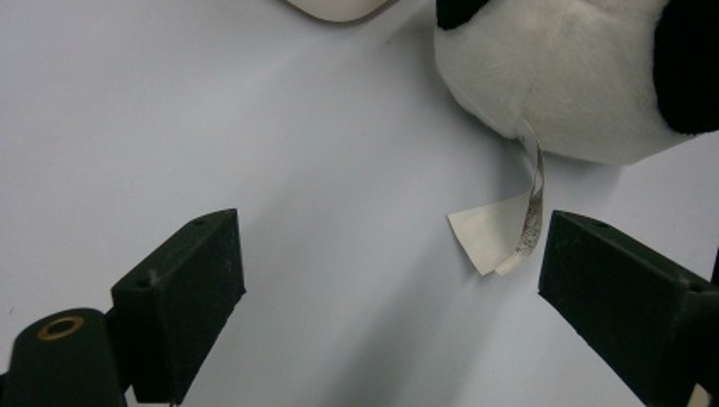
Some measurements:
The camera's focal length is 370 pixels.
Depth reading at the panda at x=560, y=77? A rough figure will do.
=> 14 centimeters
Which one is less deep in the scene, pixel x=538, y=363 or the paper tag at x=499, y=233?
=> Pixel x=538, y=363
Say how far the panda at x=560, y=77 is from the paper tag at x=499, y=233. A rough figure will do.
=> 7 centimeters
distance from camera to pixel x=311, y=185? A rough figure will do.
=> 18 centimeters
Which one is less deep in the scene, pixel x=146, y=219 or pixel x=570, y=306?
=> Pixel x=570, y=306
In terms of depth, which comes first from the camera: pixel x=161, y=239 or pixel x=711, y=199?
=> Pixel x=161, y=239
